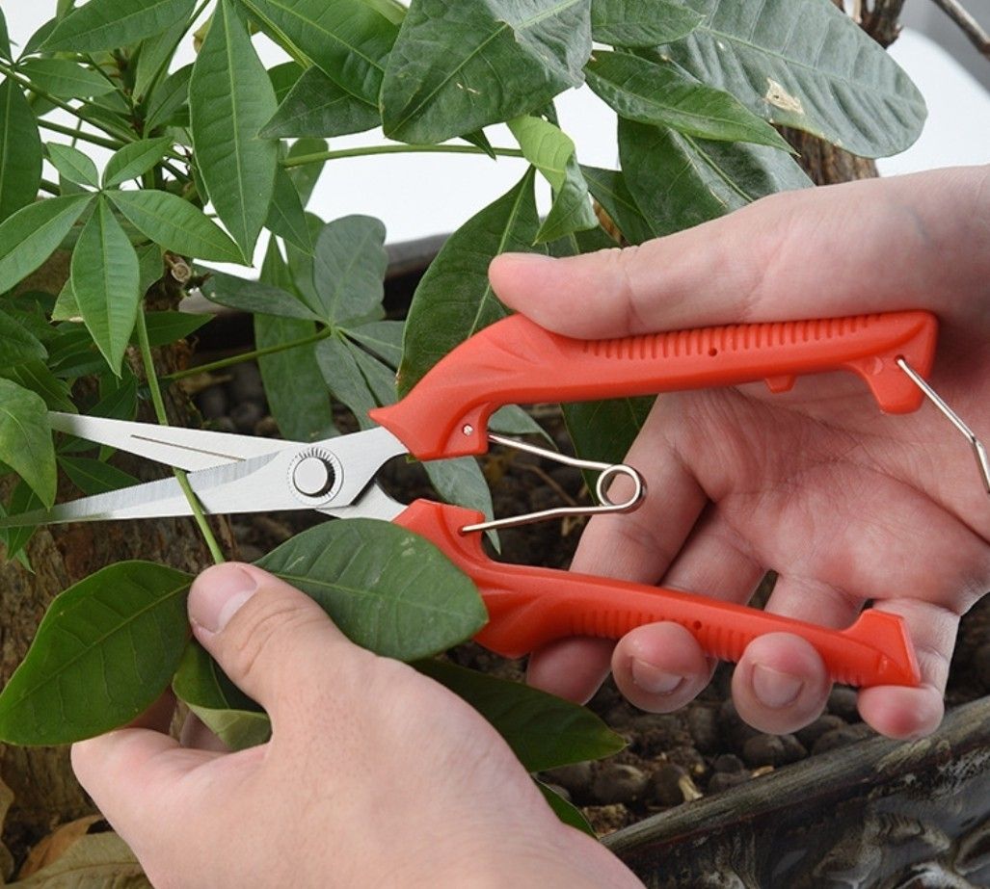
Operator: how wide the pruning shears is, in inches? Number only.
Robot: 2.4
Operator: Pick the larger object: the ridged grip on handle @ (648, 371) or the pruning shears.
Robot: pruning shears
